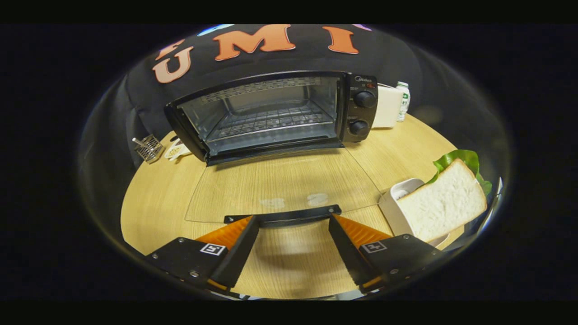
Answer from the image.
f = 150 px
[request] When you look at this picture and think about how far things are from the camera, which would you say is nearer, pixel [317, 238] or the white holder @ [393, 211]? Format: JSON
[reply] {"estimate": "white holder @ [393, 211]"}
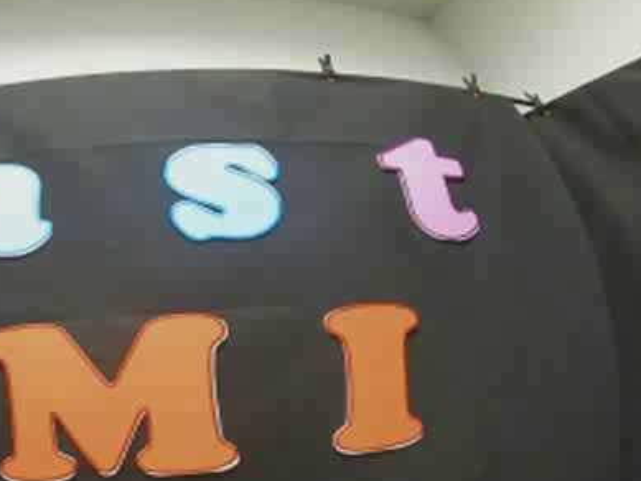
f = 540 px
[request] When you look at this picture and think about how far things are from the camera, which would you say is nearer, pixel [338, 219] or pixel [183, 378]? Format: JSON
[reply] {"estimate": "pixel [183, 378]"}
